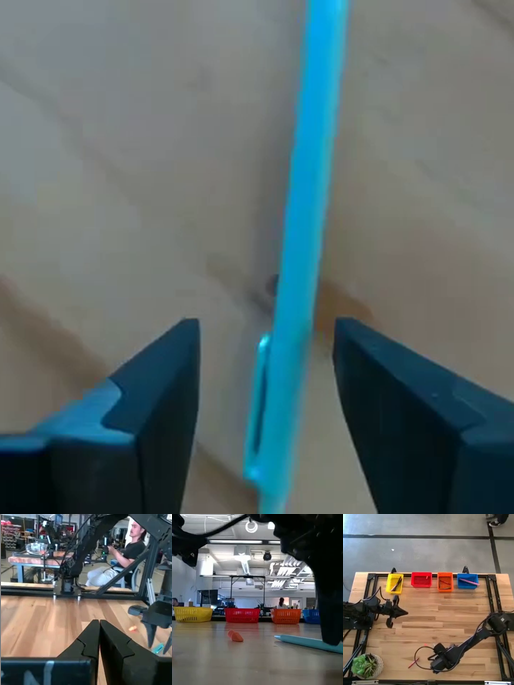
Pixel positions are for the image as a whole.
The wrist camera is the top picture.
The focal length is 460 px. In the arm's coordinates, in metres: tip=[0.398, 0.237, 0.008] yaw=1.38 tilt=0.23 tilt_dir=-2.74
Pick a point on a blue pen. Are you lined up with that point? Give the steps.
Blue pen: pixel (303, 214)
Going straight down, the gripper lands at: (273, 334)
Gap right in the image ≈ 0.006 m
Gap up in the image ≈ 0.028 m
Image right, in the arm's axes = (cos(yaw), sin(yaw)) = (cos(1.38), sin(1.38)) = (0.190, 0.982)
Image up, in the arm's axes = (-sin(yaw), cos(yaw)) = (-0.982, 0.190)
Move = gap right · image right + gap up · image up = 0.006 · (0.190, 0.982) + 0.028 · (-0.982, 0.190) = (-0.026, 0.011) m
New position = tip + move = (0.398, 0.237) + (-0.026, 0.011) = (0.372, 0.248) m
Length of the move = √((-0.026)² + 0.011²) = 0.028 m
Lined up (within 0.02 m)? 0.028 ≥ 0.02, so no
